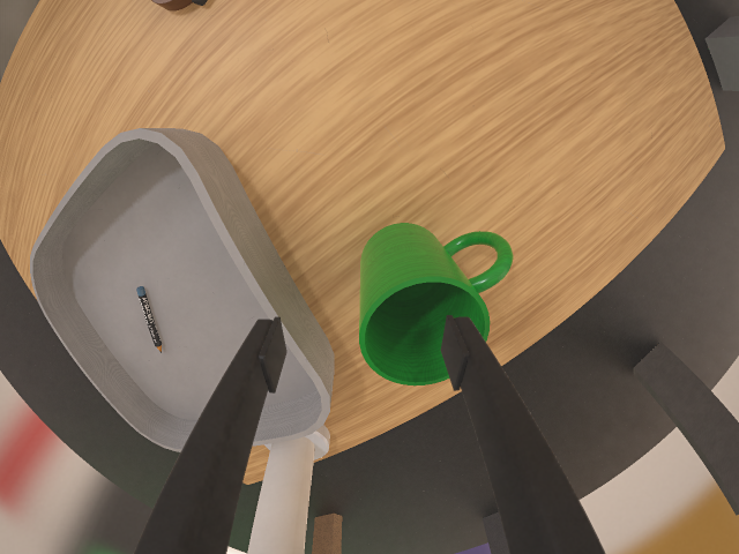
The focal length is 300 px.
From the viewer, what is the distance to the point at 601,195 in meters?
0.225

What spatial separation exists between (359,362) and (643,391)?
2.408 meters

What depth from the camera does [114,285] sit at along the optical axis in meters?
0.251

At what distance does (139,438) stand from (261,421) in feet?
7.075

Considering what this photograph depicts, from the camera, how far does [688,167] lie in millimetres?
203

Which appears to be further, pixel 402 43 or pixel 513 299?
pixel 513 299

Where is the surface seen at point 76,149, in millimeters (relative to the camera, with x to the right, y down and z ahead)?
(-315, -137, 188)

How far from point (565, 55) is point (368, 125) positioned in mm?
195

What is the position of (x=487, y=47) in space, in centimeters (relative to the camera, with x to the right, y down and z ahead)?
(9.5, -18.4, 17.6)

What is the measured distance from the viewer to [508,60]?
179 mm

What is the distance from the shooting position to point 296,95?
0.193 meters

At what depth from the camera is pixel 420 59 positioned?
183mm

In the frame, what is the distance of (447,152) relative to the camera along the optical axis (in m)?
0.214

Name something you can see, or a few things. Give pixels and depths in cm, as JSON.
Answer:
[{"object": "mug", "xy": [422, 306], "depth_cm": 24.5}, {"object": "pen", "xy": [149, 317], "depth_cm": 25.9}, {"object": "bin", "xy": [184, 283], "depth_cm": 25.2}]

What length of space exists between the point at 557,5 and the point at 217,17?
0.977ft

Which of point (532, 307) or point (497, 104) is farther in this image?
point (532, 307)

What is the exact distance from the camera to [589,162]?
0.212 meters

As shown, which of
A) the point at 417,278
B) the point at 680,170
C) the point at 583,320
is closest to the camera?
the point at 417,278
